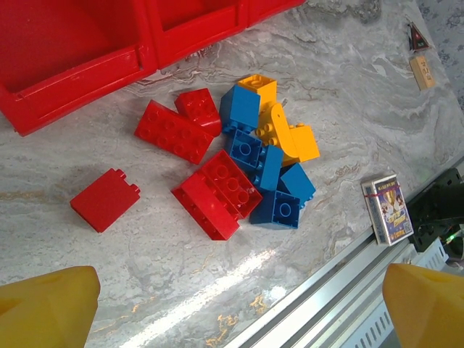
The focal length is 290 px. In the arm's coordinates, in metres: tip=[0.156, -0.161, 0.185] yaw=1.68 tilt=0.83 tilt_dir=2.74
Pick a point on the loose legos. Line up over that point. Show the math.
Loose legos: at (246, 167)
Where the gripper would land: (143, 260)
Error right in the image ≈ 0.091 m
Error up in the image ≈ 0.090 m
Image right, in the arm's axes = (cos(yaw), sin(yaw)) = (cos(1.68), sin(1.68)) = (-0.109, 0.994)
Image up, in the arm's axes = (-sin(yaw), cos(yaw)) = (-0.994, -0.109)
Move = error right · image right + error up · image up = 0.091 · (-0.109, 0.994) + 0.090 · (-0.994, -0.109) = (-0.099, 0.081) m
Goal = tip + move = (0.156, -0.161) + (-0.099, 0.081) = (0.057, -0.080) m
Distance to move = √((-0.099)² + 0.081²) = 0.128 m
Lined up to begin with (within 0.02 m)? 0.128 ≥ 0.02, so no
